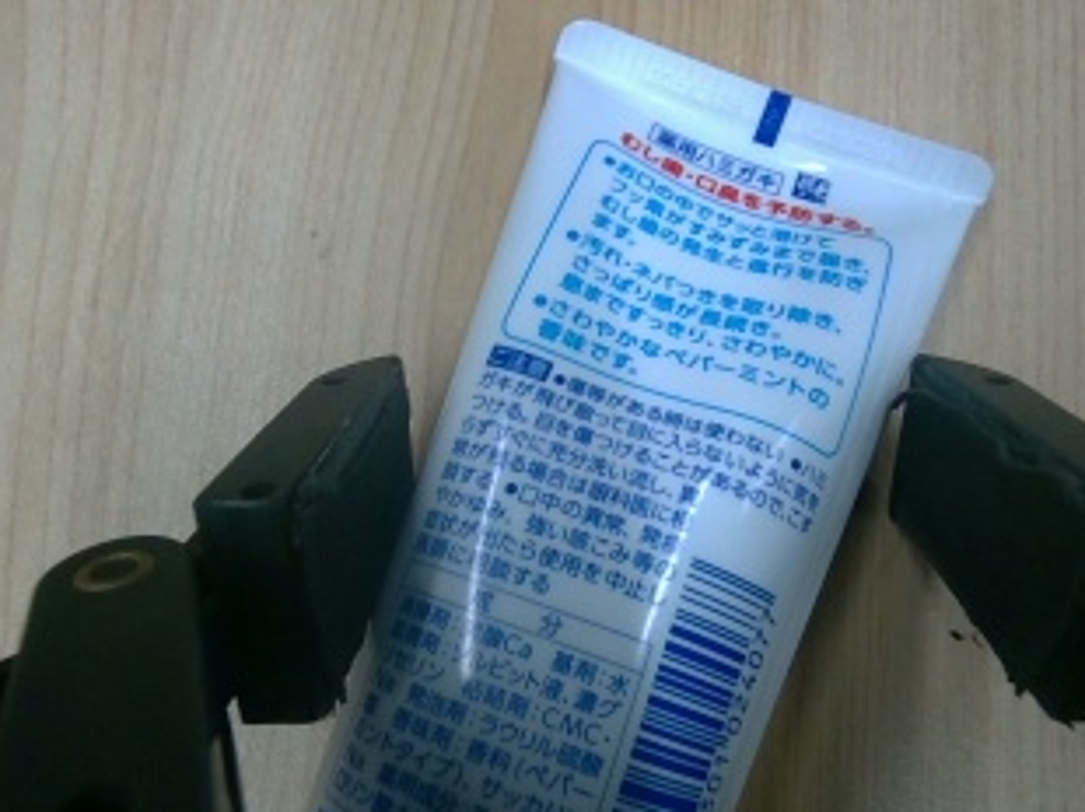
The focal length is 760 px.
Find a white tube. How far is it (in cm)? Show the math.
Pixel: (680, 509)
Edges: (439, 426), (832, 554)
Size in pixels = √((832 − 439)² + (554 − 426)²) = 413 px
Real size ≈ 4.7 cm
Depth = focal length × real size / size in pixels = 760 × 4.7 / 413 = 8.6 cm
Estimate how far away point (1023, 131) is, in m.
0.110
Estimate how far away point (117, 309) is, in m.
0.108
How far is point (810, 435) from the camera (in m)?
0.095
